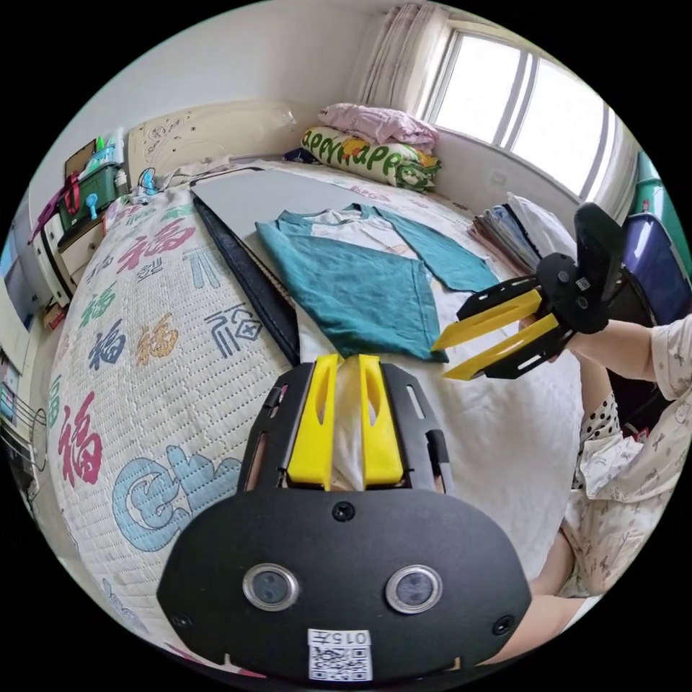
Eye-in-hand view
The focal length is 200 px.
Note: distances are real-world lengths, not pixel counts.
(1) Judging from the image, how far is the spot at (343, 459) from the spot at (456, 385)?
Solution: About 21.7 cm.
(2) Which has the larger distance to the camera, the spot at (419, 187) or the spot at (263, 239)?
Solution: The spot at (419, 187).
(3) The spot at (343, 459) is how far from the camera?
Solution: About 24.6 cm.
(4) what is distance between the spot at (194, 290) and the spot at (355, 218)
Solution: About 58.7 cm.
